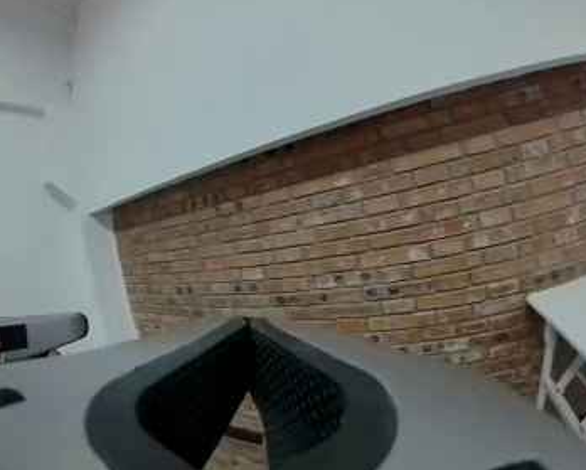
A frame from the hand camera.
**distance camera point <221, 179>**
From the viewpoint of this photo, point <221, 179> is 102.1 centimeters away.

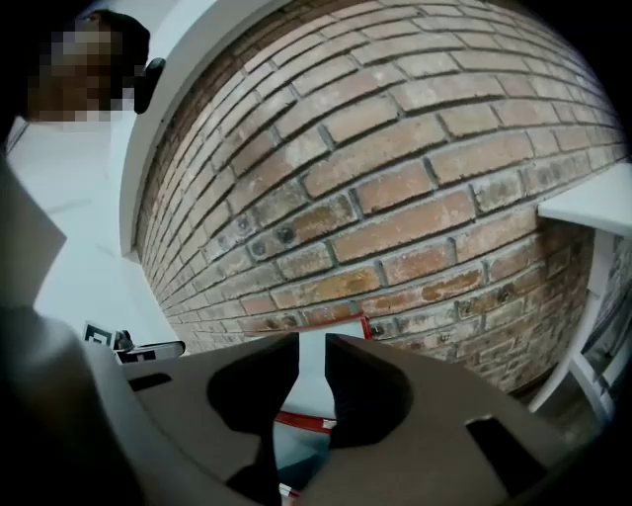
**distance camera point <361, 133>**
From the viewpoint of this photo, point <361, 133> is 17.8 centimeters away.

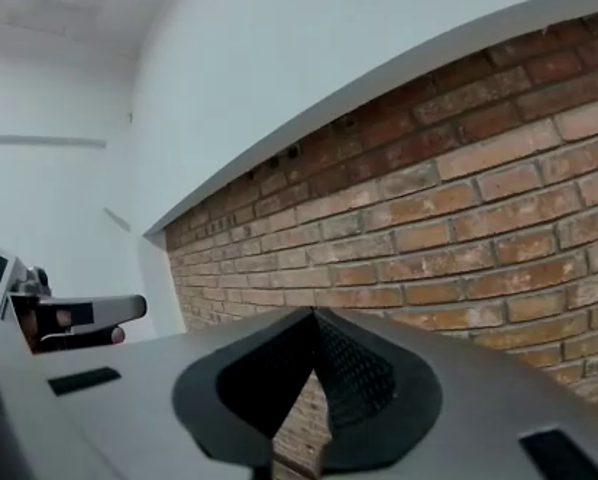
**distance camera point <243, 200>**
From the viewpoint of this photo, point <243, 200> is 72.9 centimeters away.

